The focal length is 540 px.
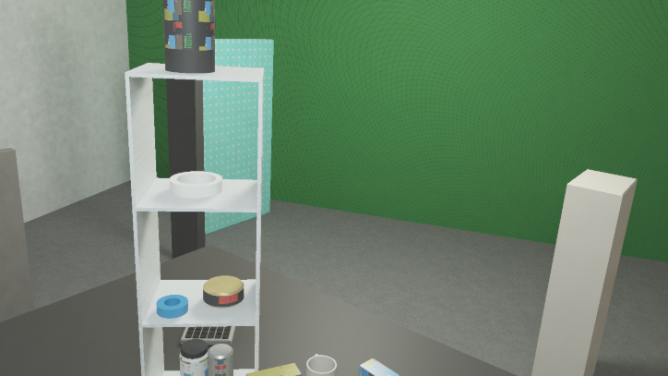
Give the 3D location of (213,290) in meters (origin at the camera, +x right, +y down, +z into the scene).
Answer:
(-0.247, 0.210, 1.120)

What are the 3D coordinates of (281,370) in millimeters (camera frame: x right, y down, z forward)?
(-99, 346, 1037)

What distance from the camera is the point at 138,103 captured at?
98.1 centimetres

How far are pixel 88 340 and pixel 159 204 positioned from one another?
62.6 cm

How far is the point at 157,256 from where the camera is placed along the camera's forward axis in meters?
1.181

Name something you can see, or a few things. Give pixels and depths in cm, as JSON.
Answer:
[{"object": "can", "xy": [223, 292], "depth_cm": 111.5}]

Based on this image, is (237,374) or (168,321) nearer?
(168,321)

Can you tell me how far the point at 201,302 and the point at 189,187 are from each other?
262mm

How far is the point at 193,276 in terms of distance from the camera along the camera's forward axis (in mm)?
1768

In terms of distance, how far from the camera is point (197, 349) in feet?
3.804

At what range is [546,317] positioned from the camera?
2268 millimetres

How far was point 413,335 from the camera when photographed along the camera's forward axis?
1.508 m

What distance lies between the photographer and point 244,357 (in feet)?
4.500

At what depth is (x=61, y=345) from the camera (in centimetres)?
138.2

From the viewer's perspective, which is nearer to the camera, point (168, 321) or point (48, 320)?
point (168, 321)

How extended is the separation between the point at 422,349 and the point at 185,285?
64.6 cm

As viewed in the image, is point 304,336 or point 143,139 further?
point 304,336

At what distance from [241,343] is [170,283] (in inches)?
12.47
